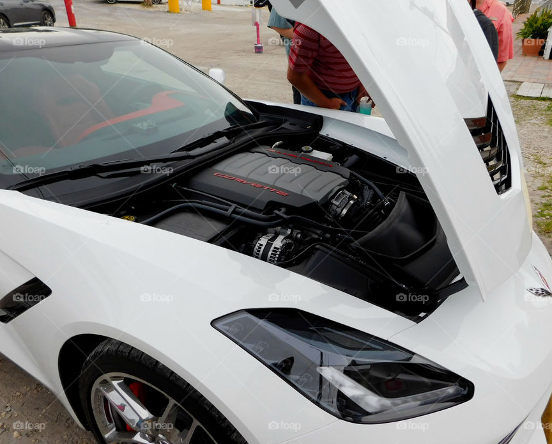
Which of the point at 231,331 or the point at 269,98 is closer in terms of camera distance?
the point at 231,331

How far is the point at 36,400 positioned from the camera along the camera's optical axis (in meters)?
1.95

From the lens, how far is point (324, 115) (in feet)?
8.67

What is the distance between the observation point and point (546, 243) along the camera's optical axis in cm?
314

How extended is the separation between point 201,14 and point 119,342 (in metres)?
24.1

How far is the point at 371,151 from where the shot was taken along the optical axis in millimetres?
2332

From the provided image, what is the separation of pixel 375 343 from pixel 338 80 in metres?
2.43

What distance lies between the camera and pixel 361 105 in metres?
3.83

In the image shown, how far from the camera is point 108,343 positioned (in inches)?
53.1

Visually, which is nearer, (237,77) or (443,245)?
(443,245)

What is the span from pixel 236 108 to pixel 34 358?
1.58 meters

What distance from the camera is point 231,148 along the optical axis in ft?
6.74

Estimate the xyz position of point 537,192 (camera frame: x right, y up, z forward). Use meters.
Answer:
(2.32, 0.26, 3.87)

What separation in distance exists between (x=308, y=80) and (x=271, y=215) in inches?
69.9

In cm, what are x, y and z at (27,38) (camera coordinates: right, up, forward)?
(-122, 90, 213)

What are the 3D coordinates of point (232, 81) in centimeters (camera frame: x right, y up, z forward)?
(-80, 255, 792)

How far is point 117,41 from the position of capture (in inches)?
94.4

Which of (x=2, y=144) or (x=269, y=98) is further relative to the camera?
(x=269, y=98)

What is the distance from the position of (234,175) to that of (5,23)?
45.1 ft

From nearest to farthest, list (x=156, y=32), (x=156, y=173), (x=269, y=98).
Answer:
(x=156, y=173)
(x=269, y=98)
(x=156, y=32)

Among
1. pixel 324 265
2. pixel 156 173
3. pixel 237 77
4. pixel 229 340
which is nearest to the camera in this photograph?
pixel 229 340

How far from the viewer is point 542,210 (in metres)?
3.55

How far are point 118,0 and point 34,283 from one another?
2551 cm
